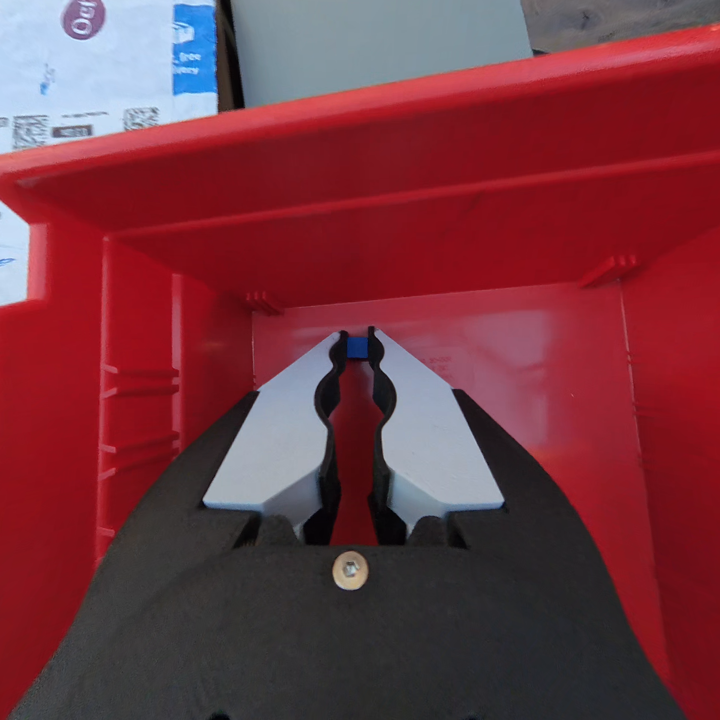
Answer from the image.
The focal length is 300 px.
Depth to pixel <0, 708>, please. 6.4 cm from the camera.
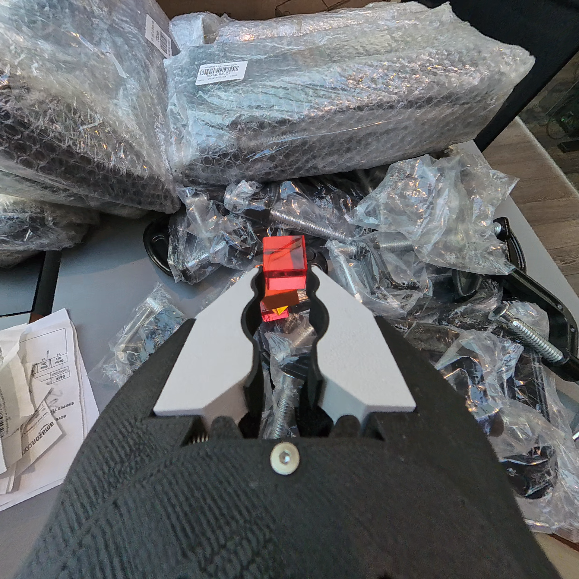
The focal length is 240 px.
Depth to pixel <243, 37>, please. 29.5 cm from the camera.
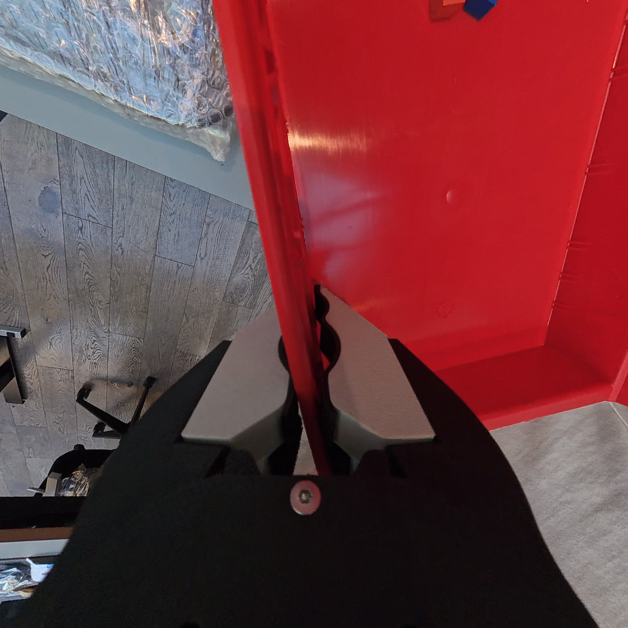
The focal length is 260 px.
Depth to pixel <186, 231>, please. 114.5 cm from the camera.
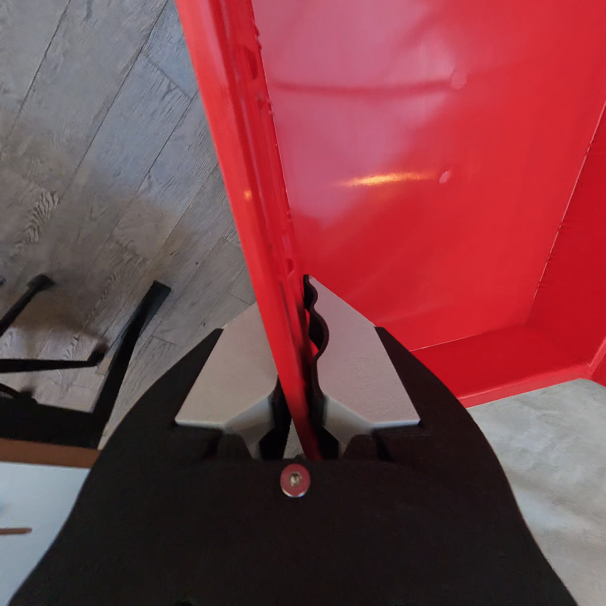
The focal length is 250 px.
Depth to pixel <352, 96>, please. 13.1 cm from the camera.
